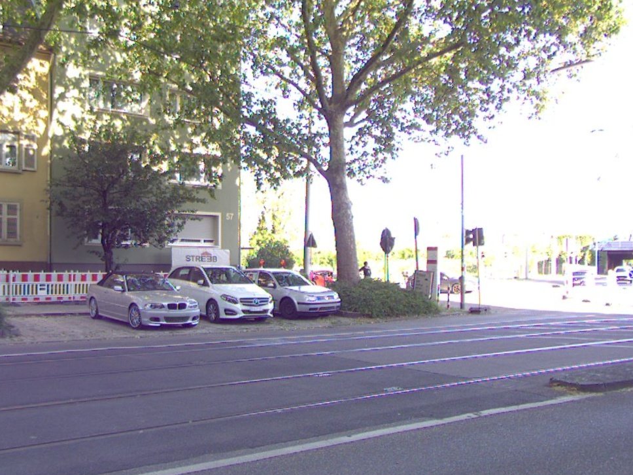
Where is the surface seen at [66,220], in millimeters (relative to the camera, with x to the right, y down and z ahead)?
(-10018, -669, 24702)

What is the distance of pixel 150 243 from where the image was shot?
29419 millimetres

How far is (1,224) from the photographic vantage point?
25139 millimetres

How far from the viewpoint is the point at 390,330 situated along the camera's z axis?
14327 millimetres

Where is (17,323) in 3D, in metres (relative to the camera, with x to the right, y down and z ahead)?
(-7.14, 1.97, 14.50)

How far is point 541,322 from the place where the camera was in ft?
55.7

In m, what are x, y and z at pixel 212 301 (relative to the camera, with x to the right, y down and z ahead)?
(-2.83, 1.67, 17.35)

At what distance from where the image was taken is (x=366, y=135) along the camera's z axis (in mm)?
26807

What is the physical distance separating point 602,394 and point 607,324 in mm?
9567

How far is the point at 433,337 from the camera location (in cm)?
1299

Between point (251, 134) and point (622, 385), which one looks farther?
point (251, 134)

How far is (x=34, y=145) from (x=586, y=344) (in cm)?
2244

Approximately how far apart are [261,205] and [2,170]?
44290 millimetres

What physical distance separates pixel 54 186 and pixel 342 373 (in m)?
21.7

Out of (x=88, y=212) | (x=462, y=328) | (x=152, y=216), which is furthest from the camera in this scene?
(x=152, y=216)

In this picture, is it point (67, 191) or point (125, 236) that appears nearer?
point (67, 191)

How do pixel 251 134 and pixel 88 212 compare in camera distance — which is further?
pixel 88 212

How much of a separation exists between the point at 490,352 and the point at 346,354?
254 cm

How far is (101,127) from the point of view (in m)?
27.9

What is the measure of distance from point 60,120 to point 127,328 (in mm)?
15375

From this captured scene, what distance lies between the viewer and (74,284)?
69.1ft

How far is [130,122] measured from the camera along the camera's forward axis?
25.9m

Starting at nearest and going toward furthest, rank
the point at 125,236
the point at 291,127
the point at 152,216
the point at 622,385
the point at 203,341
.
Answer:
the point at 622,385 → the point at 203,341 → the point at 291,127 → the point at 152,216 → the point at 125,236
